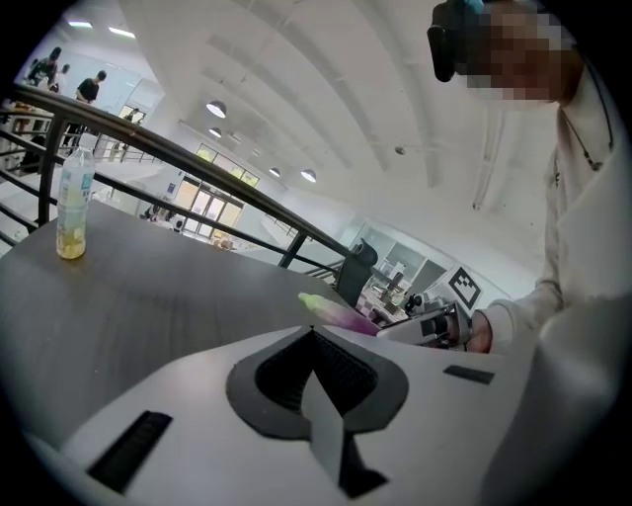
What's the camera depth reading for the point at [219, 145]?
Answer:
Roughly 565 cm
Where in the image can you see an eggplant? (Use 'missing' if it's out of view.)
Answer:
[337, 311]
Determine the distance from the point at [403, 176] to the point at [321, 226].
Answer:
Roughly 329 cm
